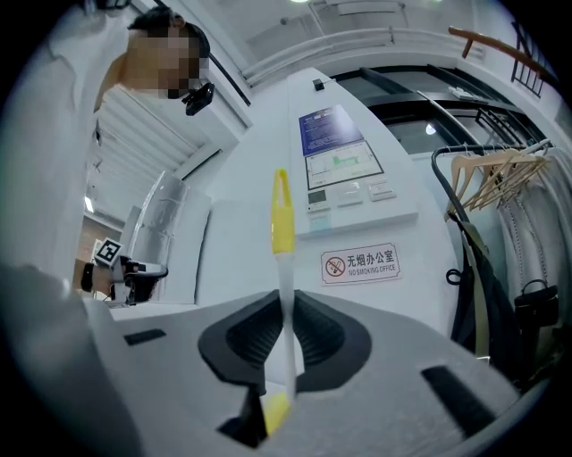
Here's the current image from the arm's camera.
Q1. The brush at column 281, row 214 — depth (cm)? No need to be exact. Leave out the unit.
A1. 10

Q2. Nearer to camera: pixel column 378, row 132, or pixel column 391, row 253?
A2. pixel column 391, row 253

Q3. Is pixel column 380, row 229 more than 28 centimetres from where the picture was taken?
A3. yes

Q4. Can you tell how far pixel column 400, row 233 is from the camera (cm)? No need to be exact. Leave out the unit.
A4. 36

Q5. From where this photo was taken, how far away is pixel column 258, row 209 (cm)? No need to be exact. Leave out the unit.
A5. 67

